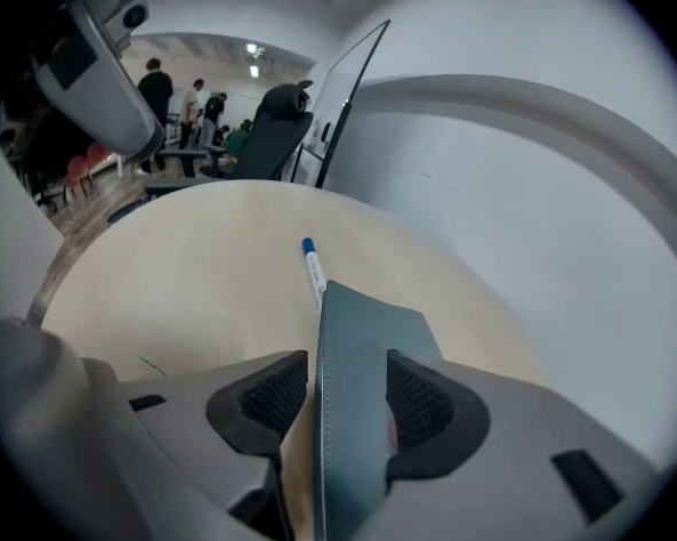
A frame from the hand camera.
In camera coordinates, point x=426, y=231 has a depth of 79.9 centimeters.
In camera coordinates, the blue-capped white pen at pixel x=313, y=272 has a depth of 21.5 centimeters.
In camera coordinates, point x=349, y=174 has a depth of 143.1 centimeters.
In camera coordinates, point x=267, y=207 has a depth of 34.2 centimeters.
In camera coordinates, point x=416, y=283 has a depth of 30.4 centimeters.
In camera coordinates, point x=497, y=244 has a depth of 51.3 centimeters.
